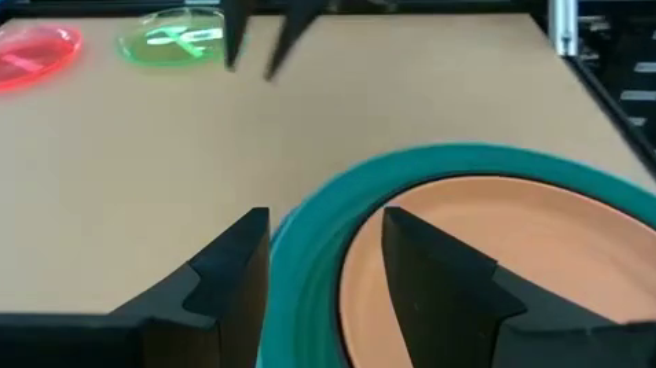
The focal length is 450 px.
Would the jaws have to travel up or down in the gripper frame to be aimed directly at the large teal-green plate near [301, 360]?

Down.

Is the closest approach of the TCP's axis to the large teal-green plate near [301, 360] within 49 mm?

No.

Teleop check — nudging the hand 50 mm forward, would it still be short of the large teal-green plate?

Yes.

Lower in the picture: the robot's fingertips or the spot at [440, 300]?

The spot at [440, 300].

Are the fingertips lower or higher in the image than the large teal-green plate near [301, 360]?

Higher.

